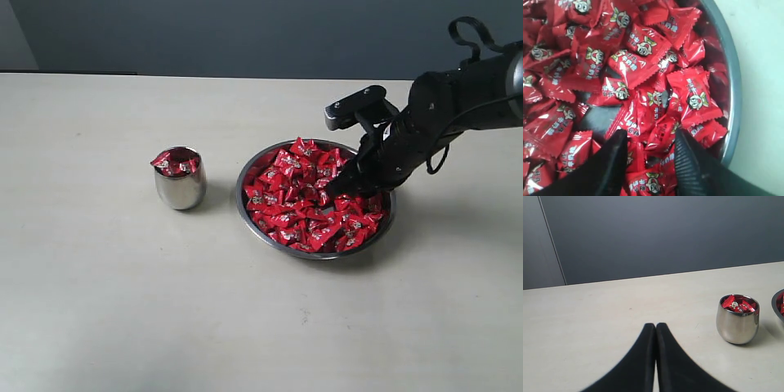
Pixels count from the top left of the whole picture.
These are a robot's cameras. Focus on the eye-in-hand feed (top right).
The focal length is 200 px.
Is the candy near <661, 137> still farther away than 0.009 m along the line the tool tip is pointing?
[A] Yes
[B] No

A

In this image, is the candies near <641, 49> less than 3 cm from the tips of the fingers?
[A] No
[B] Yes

A

